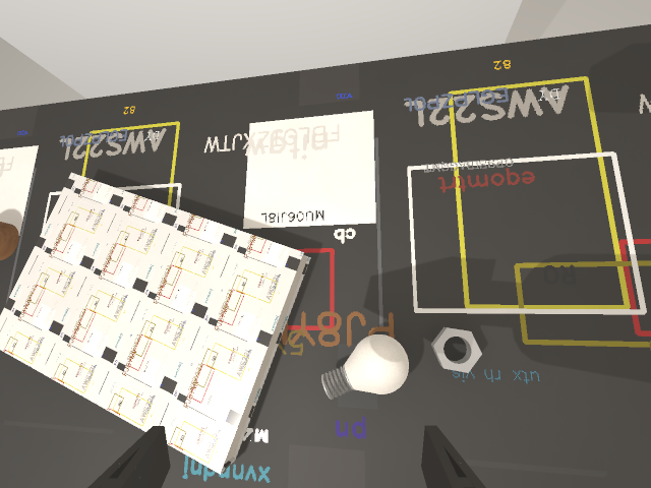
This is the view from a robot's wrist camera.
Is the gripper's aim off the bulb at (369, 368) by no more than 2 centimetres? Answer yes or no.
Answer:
no
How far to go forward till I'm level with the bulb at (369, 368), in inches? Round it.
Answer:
~3 inches
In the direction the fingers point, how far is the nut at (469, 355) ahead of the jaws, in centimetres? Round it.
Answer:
~10 centimetres
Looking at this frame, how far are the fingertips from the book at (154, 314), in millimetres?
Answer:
~180 millimetres
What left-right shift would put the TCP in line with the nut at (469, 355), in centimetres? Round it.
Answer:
right 10 centimetres
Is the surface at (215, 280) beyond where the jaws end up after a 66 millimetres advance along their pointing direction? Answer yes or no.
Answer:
yes
